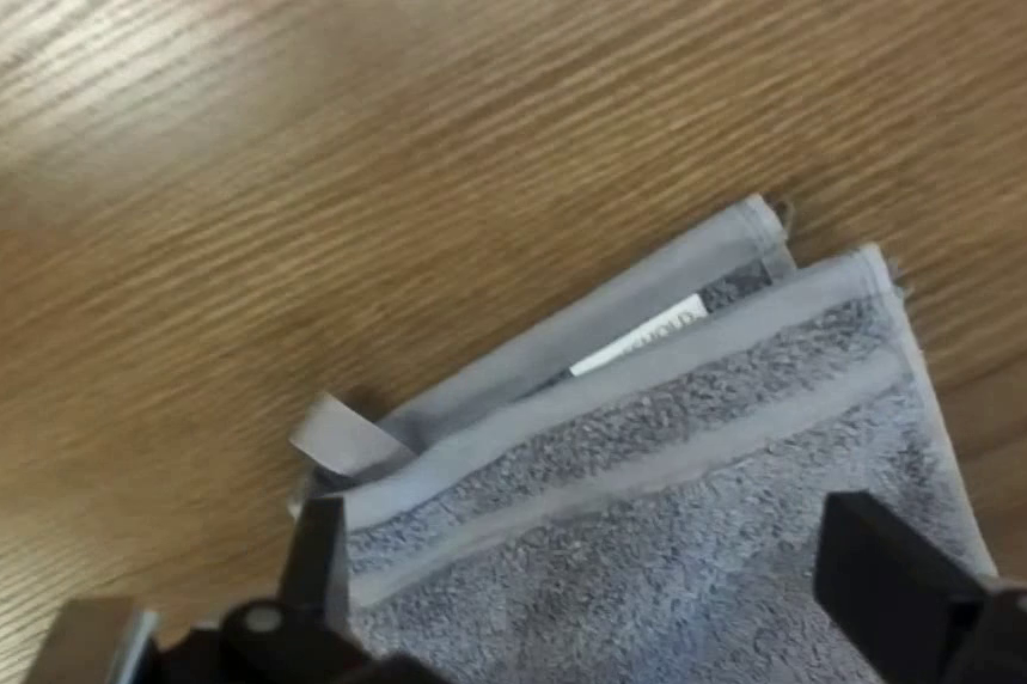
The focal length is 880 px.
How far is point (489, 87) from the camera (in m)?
0.237
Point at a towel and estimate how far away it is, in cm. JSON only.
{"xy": [585, 524], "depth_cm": 25.6}
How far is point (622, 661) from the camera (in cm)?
27.0
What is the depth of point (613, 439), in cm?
24.7
